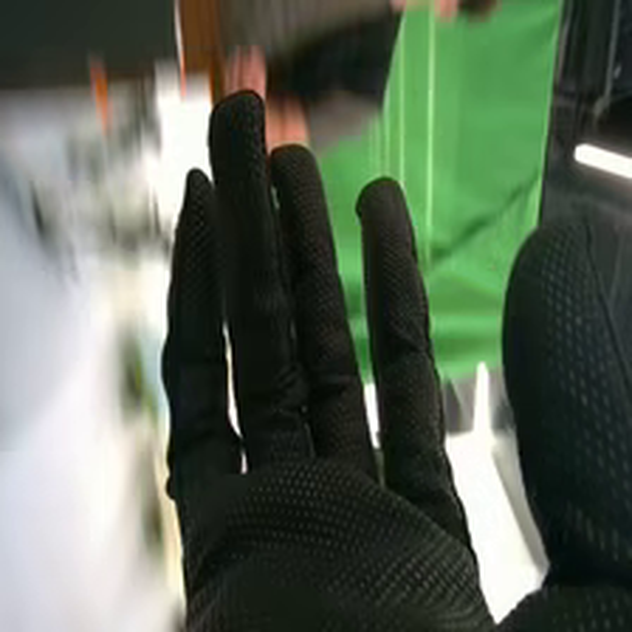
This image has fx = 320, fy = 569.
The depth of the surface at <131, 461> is 0.236 m.
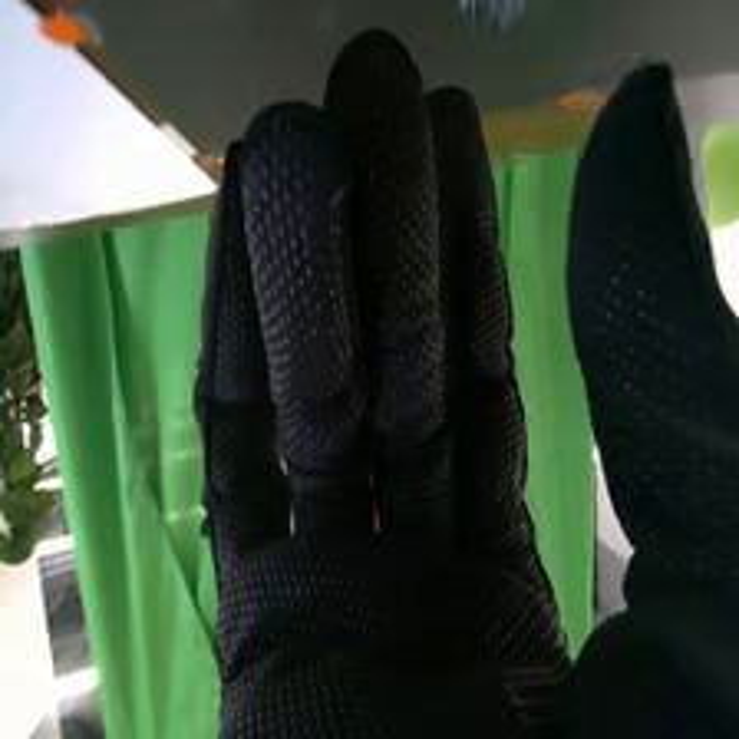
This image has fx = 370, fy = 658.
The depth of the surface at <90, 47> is 0.145 m.
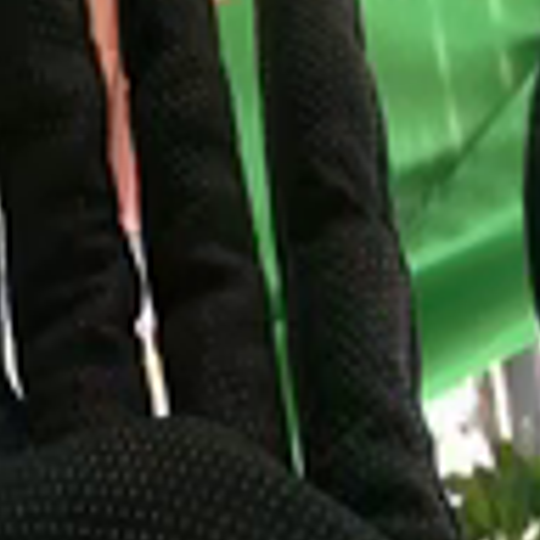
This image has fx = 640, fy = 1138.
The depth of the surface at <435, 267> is 1.539 m.
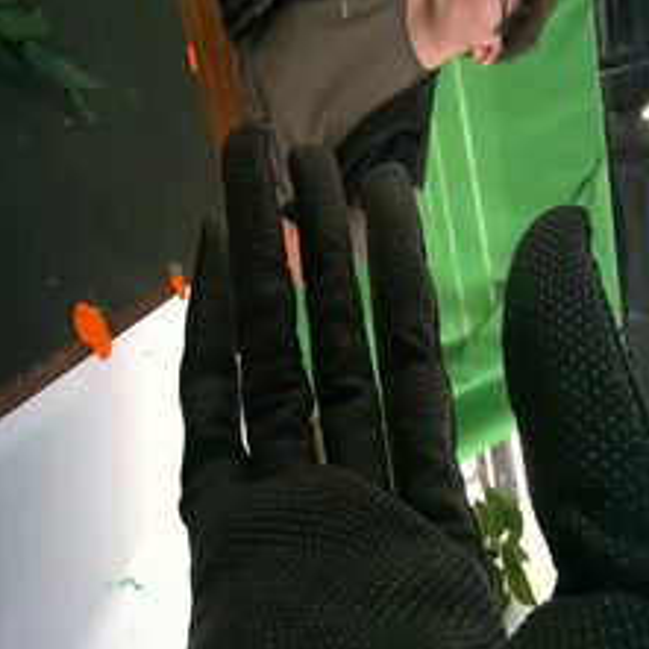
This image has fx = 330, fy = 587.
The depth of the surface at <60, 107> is 0.194 m.
